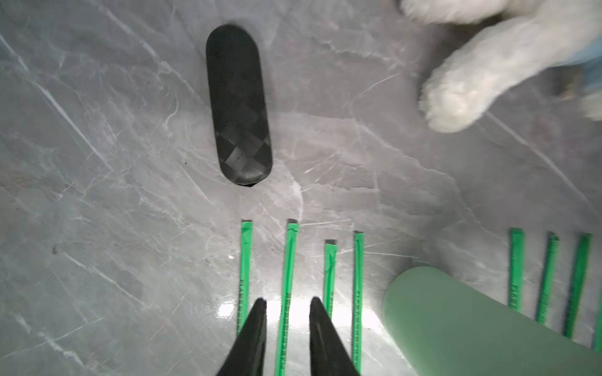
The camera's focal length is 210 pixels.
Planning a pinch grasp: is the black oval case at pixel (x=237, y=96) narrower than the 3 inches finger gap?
yes
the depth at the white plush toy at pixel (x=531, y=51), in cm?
approx. 19.3 centimeters
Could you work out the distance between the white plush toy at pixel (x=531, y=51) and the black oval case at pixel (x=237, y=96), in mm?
approx. 281 millimeters
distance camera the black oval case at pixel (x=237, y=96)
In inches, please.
approx. 8.8 inches
